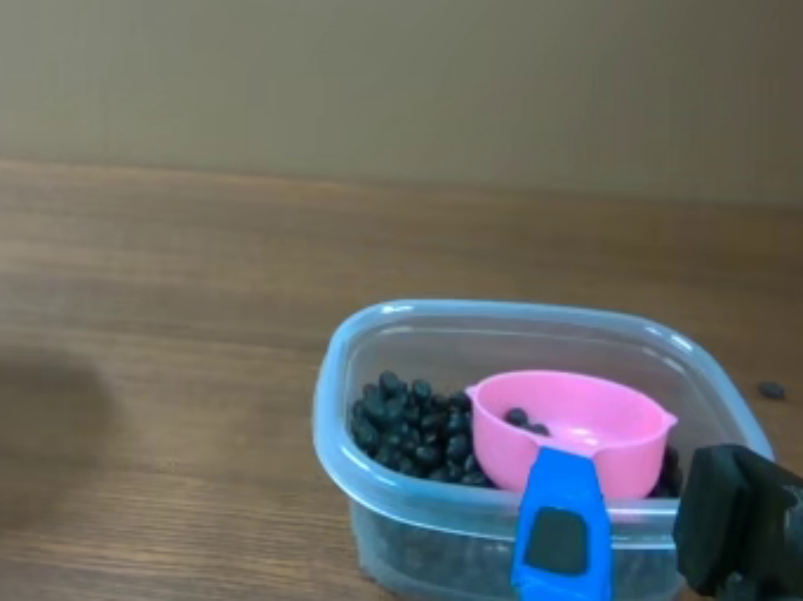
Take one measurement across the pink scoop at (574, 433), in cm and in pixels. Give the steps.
Physical size ≈ 6.8 cm
Opposite edges: (474, 426), (664, 441)
Size in the image = √((664 - 474)² + (441 - 426)²) = 191 px
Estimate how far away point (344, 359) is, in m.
0.305
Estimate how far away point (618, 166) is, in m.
0.626
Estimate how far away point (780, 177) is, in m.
0.622
